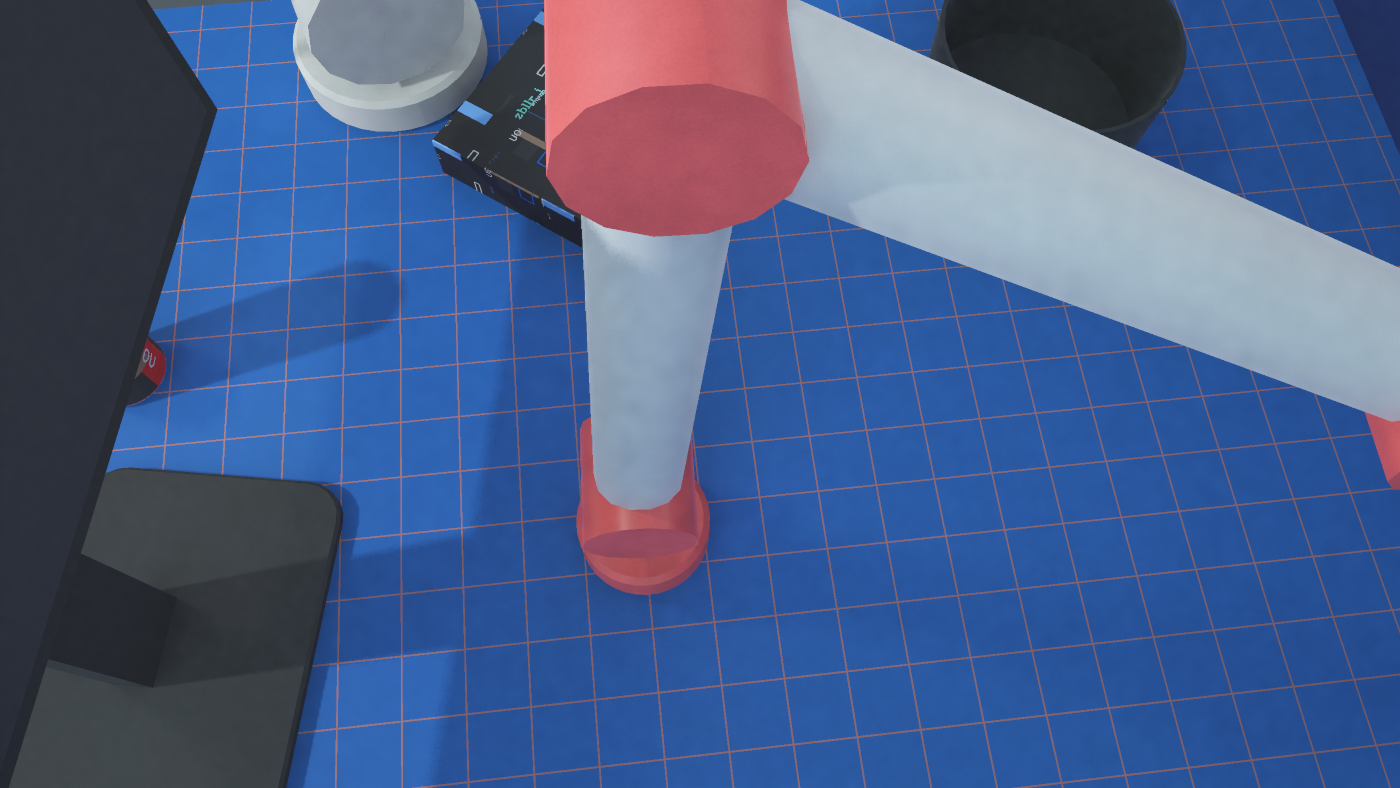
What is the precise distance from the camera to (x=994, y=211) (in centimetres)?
28.7

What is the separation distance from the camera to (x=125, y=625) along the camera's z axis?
2.006 ft

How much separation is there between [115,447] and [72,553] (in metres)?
0.198

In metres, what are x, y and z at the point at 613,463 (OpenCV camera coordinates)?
(-0.041, 0.033, 0.506)

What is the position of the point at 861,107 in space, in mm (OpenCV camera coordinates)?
(40, -72, 266)

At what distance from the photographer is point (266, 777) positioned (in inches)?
24.75

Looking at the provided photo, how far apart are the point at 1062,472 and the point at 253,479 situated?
0.537 m

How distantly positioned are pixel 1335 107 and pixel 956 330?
0.370m

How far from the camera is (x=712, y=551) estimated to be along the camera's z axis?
693 millimetres

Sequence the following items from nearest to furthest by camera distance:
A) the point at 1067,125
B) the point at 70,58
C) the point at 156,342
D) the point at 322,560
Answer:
the point at 1067,125 < the point at 70,58 < the point at 322,560 < the point at 156,342

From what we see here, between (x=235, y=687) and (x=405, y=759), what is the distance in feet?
0.371

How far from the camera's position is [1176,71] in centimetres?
73.4

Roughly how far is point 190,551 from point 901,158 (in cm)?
57.7

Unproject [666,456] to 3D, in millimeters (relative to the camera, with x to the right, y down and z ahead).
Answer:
(-16, 29, 494)

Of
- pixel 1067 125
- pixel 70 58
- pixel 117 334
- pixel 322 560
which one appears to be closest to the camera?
pixel 1067 125

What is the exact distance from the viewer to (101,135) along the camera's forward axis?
53.6 centimetres

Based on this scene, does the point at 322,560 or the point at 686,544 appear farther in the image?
the point at 322,560

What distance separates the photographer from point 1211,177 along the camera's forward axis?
808mm

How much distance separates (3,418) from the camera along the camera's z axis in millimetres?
479

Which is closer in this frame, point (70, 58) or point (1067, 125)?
point (1067, 125)

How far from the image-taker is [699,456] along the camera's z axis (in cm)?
71.8

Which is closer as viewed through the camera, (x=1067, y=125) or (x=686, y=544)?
(x=1067, y=125)

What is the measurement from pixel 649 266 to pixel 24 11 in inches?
13.59
